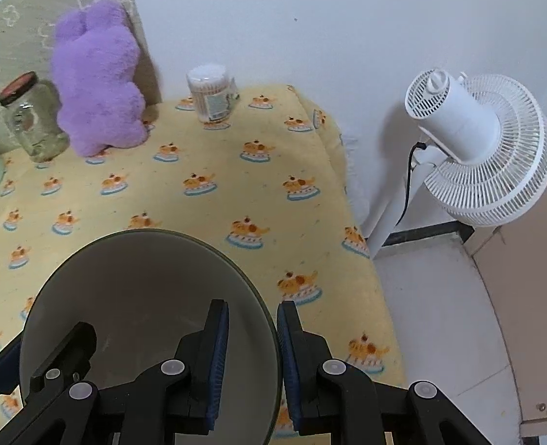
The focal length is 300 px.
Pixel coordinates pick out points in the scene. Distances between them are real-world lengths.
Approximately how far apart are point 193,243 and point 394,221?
1.862ft

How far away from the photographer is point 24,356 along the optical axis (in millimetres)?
94

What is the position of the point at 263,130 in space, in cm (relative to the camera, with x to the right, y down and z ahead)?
(-1.2, -12.2, 38.9)

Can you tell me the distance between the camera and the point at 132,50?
308 mm

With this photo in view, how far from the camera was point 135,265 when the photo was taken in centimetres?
13.4

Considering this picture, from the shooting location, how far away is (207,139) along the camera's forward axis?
1.253ft

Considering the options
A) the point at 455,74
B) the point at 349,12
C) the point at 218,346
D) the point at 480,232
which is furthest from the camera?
the point at 480,232

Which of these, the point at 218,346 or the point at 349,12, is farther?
the point at 349,12

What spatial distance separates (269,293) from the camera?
265 millimetres

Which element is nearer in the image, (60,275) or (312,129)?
(60,275)

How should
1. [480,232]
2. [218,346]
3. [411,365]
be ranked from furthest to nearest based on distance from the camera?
1. [480,232]
2. [411,365]
3. [218,346]

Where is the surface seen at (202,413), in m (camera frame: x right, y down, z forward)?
(-0.017, 0.048, 0.063)

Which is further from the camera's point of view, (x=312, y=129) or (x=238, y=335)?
(x=312, y=129)

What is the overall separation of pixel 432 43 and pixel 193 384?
0.62 meters

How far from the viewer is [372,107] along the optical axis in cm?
54.8

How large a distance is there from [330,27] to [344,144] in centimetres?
26.6

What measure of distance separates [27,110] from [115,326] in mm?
378

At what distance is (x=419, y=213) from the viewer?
3.231 feet

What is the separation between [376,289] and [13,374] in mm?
287

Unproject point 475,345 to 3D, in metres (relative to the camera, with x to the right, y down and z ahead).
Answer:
(0.770, 0.448, 0.874)

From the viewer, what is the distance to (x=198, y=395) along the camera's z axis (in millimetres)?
68

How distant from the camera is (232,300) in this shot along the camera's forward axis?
4.65 inches

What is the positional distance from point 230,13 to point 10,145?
0.48 meters
